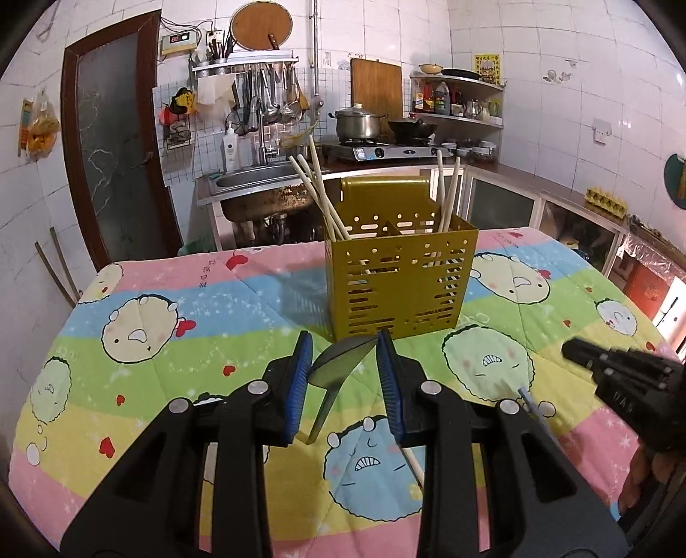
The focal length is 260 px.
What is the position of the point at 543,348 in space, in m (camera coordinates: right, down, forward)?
(0.250, 0.094, 0.251)

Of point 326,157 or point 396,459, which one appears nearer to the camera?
point 396,459

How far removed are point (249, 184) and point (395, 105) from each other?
52.16 inches

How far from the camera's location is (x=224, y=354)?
269 mm

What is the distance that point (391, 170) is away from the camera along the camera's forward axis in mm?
1201

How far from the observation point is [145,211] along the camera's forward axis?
3.872 ft

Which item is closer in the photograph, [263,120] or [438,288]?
[438,288]

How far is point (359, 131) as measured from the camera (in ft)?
4.014

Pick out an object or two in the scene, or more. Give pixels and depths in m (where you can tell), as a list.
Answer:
- door (112, 142)
- yellow perforated utensil holder (401, 288): 0.258 m
- loose chopstick (412, 462): 0.168 m
- sink (253, 180)
- striped cartoon tablecloth (172, 344): 0.272 m
- metal spoon (337, 371): 0.118 m

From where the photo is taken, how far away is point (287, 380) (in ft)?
0.267

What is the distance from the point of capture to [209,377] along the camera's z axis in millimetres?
241

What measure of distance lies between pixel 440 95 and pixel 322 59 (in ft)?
3.038

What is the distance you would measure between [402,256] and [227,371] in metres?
0.214

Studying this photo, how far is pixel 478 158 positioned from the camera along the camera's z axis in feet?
5.306

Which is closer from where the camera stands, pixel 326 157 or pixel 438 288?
pixel 438 288

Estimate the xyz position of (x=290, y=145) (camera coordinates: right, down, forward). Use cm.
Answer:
(-30.4, -74.0, 139.7)

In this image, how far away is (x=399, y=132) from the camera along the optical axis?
142.3 cm

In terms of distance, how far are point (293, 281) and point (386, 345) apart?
0.289m
